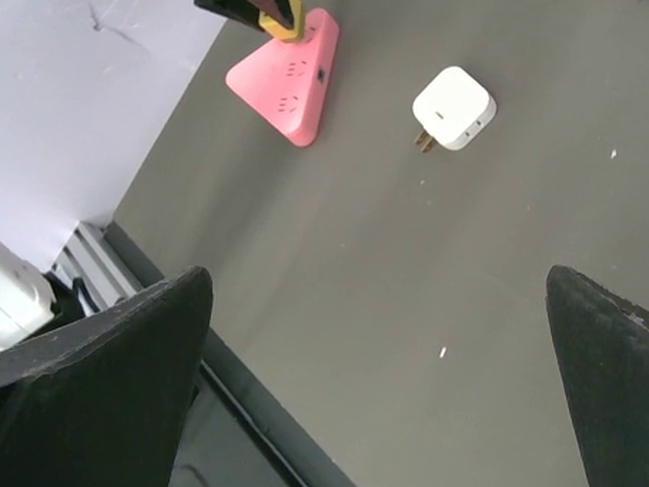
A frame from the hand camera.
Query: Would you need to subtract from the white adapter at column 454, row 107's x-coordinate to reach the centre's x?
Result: Yes
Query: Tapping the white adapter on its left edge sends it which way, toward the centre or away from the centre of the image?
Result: Away from the centre
